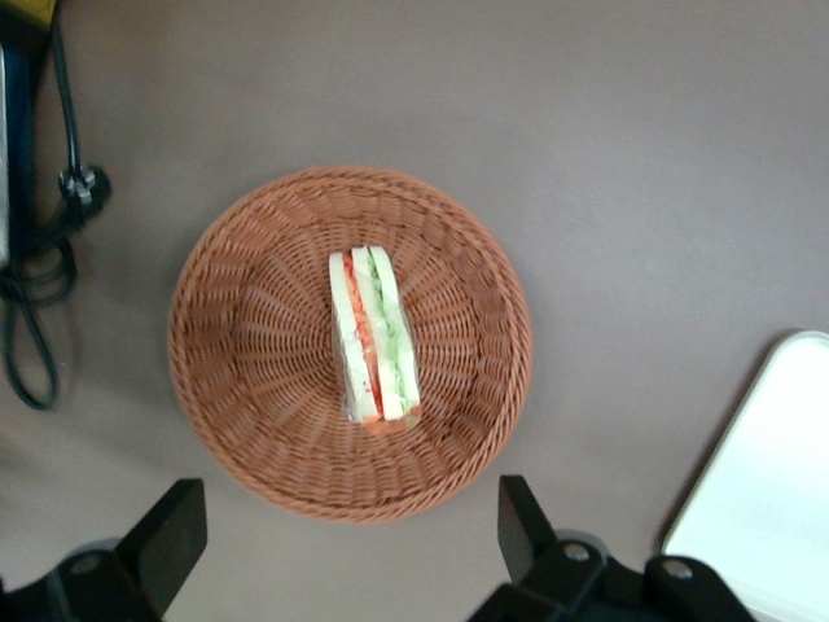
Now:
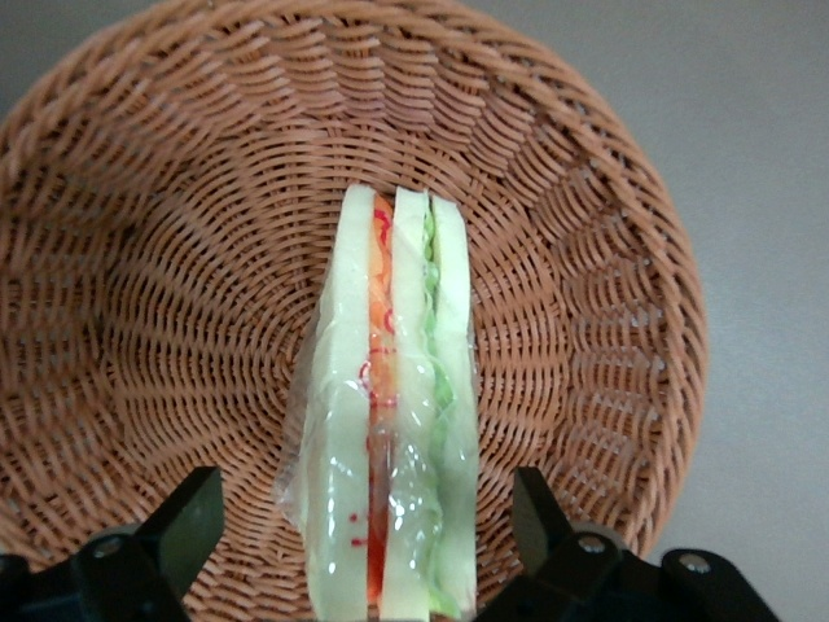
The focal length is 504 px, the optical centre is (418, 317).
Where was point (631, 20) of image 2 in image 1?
[445, 120]
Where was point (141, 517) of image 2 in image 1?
[283, 450]
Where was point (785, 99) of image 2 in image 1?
[540, 131]
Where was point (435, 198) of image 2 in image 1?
[371, 247]
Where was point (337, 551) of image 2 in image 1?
[363, 400]
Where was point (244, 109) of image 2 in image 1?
[271, 235]
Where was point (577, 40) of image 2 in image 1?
[421, 140]
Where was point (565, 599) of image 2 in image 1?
on the gripper
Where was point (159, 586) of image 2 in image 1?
on the gripper
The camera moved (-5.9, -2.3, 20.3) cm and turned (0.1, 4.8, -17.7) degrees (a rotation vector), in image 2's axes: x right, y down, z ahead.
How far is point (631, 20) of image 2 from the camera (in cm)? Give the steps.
Match in image 1: (445, 120)
Lens distortion: small
Without the rotation = (445, 120) rotated by (-0.1, -4.8, 17.7) degrees = (462, 133)
Parallax in x = 462 - 631 = -169 px
Pixels from centre = 462 - 418 = 44 px
Depth = (focal length × move right - pixels from centre × move ahead) / parallax = (504 × (-5.9) - 44 × 20.3) / (-169) = (-2973.6 - 893.2) / (-169) = -3866.8 / (-169) = 22.9 cm
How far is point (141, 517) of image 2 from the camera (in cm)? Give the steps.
Match in image 1: (283, 450)
Lens distortion: small
Without the rotation = (283, 450) rotated by (-0.1, -4.8, 17.7) degrees = (201, 400)
Parallax in y = 400 - 517 = -117 px
Pixels from centre = 400 - 317 = 83 px
Depth = (focal length × move down - pixels from centre × move ahead) / parallax = (504 × (-2.3) - 83 × 20.3) / (-117) = (-1159.2 - 1684.9) / (-117) = -2844.1 / (-117) = 24.3 cm
